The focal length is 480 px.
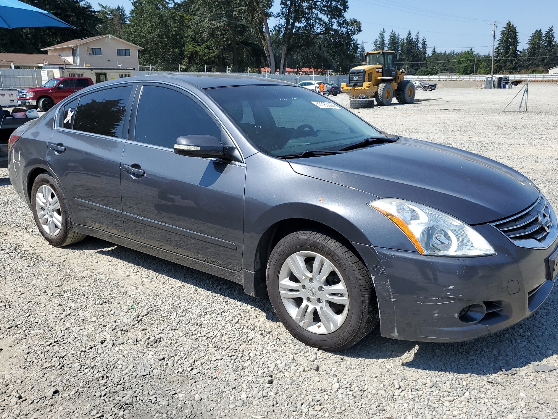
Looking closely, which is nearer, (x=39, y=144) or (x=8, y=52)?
(x=39, y=144)

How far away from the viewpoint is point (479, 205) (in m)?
2.72

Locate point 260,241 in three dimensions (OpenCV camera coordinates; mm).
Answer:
(-119, 212, 3148)

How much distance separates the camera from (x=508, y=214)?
276cm

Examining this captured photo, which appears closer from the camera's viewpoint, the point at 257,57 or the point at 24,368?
the point at 24,368

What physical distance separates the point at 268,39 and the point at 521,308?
62647mm

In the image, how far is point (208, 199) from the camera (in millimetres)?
3339

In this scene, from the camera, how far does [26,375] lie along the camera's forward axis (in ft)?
9.31

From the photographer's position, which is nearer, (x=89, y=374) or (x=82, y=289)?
(x=89, y=374)

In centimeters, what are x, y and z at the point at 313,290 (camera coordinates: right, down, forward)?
(21, 50, 293)

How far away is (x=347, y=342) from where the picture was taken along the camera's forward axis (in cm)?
285

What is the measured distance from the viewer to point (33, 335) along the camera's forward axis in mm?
3291

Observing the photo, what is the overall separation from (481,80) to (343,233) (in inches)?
3306

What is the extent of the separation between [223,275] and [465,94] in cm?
4871

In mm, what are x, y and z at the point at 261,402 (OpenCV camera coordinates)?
(-93, 1038, 2567)

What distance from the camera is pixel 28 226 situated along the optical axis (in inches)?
224

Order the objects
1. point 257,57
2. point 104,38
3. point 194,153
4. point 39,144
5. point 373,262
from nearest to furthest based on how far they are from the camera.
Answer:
point 373,262 < point 194,153 < point 39,144 < point 104,38 < point 257,57

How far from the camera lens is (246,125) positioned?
3456 millimetres

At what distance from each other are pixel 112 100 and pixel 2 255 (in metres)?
1.96

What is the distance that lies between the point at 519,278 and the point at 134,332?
2.48 meters

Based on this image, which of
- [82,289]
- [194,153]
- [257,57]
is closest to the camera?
[194,153]

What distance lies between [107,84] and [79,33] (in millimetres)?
78190

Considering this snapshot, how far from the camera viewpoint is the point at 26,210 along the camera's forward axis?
6.42m
